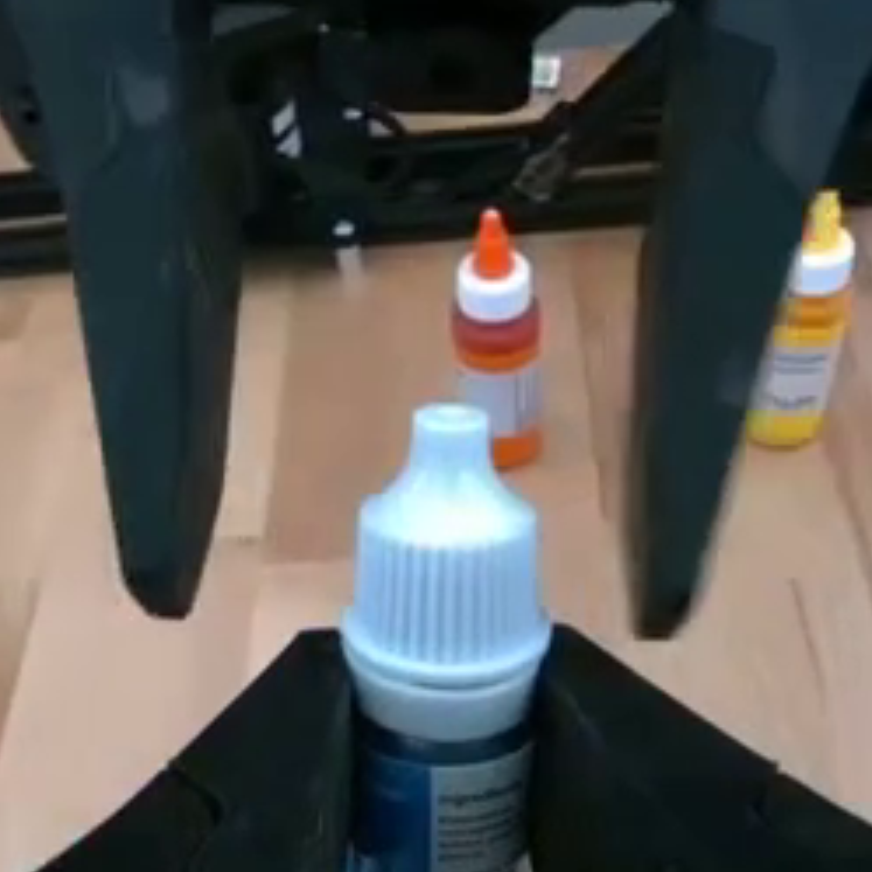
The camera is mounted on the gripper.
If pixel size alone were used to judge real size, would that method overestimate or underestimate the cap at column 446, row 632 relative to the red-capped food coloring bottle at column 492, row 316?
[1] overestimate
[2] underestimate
1
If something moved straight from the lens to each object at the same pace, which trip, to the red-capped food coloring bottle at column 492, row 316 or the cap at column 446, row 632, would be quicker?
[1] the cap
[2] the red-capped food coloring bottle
1
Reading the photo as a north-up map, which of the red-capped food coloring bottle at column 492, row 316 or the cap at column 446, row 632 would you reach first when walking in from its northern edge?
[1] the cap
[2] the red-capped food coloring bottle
2
